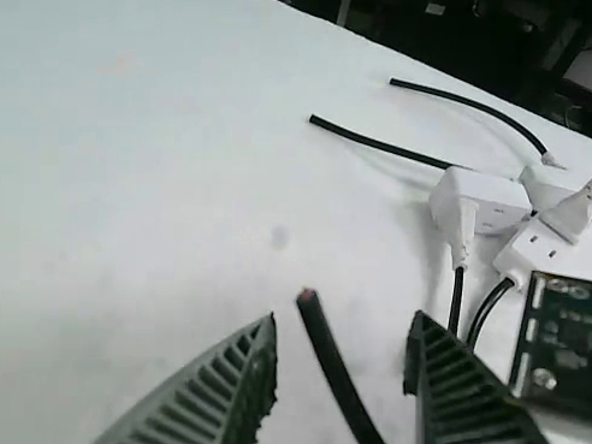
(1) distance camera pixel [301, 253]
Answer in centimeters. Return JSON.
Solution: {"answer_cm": 27.8}
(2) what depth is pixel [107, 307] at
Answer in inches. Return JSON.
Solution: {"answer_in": 9.3}
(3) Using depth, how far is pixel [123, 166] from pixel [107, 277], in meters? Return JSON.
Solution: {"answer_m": 0.079}
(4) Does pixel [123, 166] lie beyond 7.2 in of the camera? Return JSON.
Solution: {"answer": true}
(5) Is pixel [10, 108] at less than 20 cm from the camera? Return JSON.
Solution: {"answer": false}
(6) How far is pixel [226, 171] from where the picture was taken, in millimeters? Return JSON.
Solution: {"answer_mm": 315}
